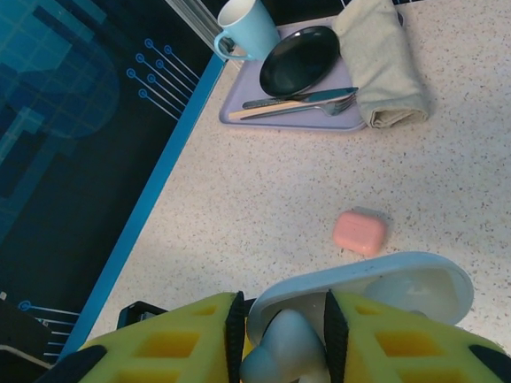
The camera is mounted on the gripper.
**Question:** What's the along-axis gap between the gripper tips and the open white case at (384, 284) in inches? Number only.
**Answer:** 0.6

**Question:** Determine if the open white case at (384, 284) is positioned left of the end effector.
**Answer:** No.

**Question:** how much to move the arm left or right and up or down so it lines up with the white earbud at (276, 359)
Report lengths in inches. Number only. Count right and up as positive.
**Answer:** -0.1, -0.4

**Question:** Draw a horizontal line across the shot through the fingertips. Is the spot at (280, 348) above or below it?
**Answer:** Below.

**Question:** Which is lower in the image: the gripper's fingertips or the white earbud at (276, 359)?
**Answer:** The white earbud at (276, 359).

